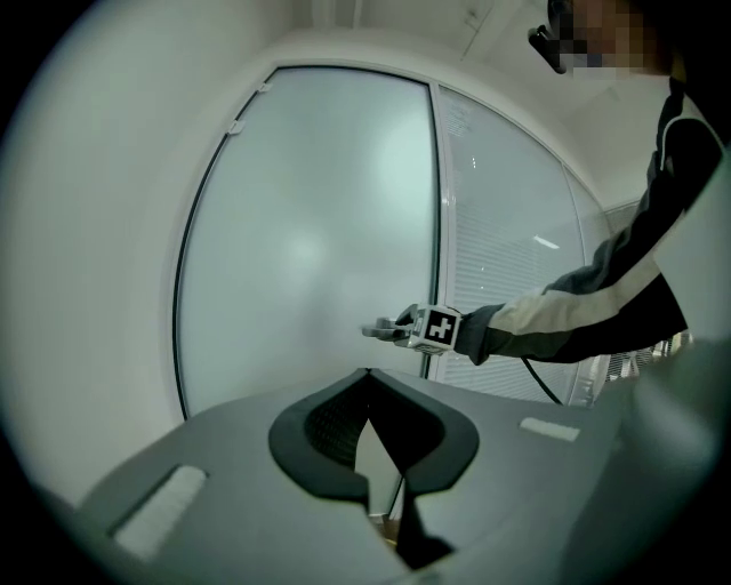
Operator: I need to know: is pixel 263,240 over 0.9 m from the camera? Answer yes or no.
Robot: No.
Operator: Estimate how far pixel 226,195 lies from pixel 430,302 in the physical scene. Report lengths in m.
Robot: 0.757 m.
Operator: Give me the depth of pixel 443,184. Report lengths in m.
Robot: 0.516 m.
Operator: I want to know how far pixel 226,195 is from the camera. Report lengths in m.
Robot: 0.440 m.
